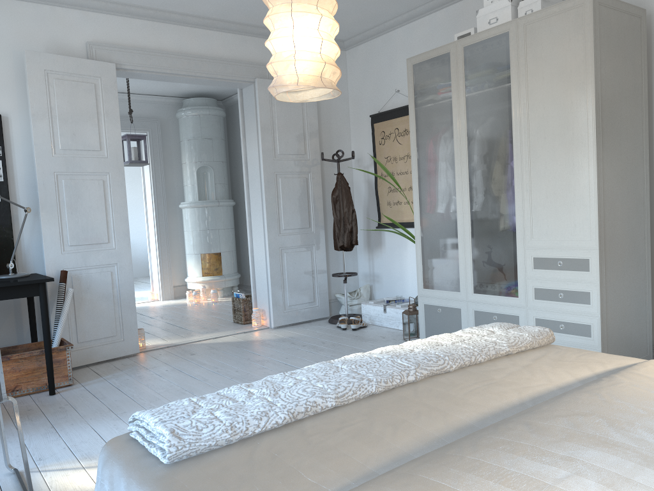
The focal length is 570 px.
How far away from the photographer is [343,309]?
583 centimetres

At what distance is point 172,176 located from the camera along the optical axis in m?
7.98

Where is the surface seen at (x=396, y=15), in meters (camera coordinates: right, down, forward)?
(0.63, -2.18, 5.13)

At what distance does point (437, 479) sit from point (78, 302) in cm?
392

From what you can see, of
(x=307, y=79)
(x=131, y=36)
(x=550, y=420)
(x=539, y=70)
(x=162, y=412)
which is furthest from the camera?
(x=131, y=36)

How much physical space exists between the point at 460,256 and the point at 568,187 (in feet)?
3.04

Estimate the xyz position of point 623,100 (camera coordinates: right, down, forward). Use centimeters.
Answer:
(172, -90, 330)

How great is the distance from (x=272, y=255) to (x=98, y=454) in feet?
9.59

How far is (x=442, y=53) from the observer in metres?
3.94

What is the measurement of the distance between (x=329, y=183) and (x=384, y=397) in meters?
4.48

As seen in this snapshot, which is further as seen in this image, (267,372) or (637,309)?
(267,372)

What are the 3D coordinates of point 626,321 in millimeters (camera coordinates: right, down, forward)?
(1791, 394, 3383)

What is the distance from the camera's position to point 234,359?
14.2 feet

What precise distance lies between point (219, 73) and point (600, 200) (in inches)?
133

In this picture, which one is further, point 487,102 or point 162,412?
point 487,102

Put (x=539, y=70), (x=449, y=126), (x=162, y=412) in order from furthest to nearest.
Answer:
(x=449, y=126)
(x=539, y=70)
(x=162, y=412)

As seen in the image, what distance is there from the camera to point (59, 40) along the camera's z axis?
4308 mm

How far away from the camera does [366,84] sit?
5.71 meters

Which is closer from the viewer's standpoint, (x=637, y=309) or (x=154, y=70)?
(x=637, y=309)

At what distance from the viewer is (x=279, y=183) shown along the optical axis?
540 cm

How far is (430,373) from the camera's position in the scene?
164cm

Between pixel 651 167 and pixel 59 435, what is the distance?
3822mm

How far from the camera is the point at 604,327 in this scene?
3.23 m
